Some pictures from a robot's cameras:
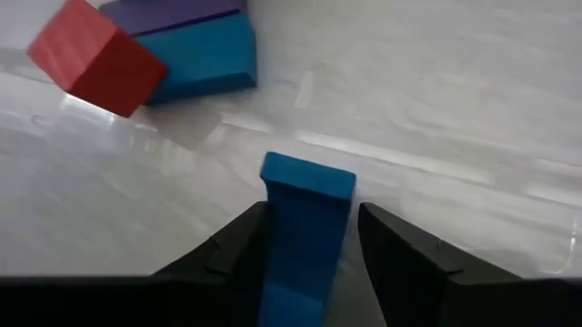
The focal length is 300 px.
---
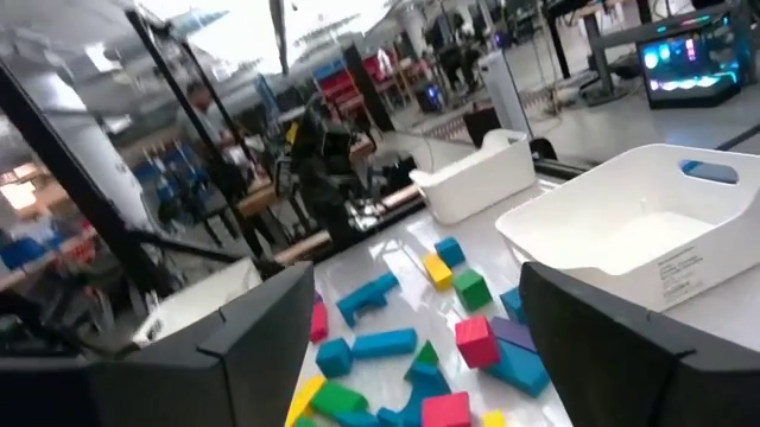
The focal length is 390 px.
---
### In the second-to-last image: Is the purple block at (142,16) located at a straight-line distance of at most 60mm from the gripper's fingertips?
No

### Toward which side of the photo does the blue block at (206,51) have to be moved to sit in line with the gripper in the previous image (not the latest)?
Right

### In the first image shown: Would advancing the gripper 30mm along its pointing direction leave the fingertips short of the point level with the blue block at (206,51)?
Yes

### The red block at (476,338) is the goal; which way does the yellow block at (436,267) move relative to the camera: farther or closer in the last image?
Closer

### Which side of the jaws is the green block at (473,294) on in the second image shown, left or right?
Right

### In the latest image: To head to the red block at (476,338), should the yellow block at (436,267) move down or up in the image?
Down

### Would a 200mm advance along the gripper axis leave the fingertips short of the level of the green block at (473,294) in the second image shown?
Yes

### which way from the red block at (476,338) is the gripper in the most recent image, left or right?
Left

